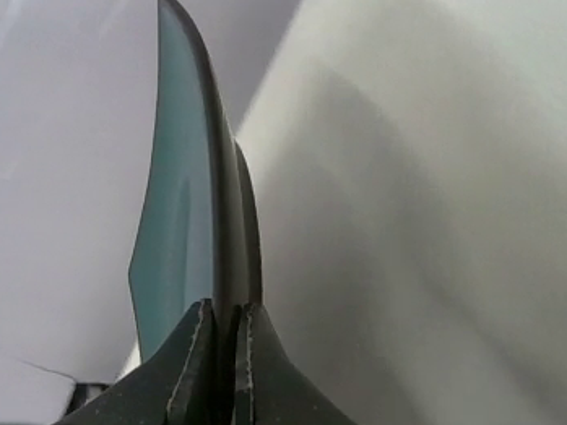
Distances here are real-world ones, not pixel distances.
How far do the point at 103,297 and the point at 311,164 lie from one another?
247 millimetres

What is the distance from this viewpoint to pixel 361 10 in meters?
0.311

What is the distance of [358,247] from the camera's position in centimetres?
27.1

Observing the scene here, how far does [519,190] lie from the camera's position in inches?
8.24

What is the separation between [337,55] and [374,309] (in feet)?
0.439

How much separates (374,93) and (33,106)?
222 mm

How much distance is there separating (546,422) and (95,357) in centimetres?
41.4

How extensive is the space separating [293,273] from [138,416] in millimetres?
228

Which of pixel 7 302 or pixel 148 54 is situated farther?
pixel 7 302

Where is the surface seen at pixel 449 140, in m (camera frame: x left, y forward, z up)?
(-0.061, 0.241, 0.027)

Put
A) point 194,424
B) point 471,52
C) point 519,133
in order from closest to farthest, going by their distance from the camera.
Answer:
point 194,424 < point 519,133 < point 471,52

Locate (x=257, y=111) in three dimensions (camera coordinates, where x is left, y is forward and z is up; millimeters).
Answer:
(16, 380, 60)

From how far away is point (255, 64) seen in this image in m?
0.418

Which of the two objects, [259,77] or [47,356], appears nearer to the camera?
[259,77]

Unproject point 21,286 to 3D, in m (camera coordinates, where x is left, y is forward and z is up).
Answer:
(0.192, 0.456, -0.054)

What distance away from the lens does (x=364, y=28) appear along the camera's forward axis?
0.305 m

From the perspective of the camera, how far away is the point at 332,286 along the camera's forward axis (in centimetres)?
28.0

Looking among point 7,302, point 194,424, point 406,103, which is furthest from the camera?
point 7,302

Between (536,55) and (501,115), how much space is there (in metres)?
0.022

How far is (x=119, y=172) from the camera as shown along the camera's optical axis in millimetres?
435

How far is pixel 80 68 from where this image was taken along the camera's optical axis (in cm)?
38.9

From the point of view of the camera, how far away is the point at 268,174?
34.9cm

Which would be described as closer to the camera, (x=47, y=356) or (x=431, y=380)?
(x=431, y=380)
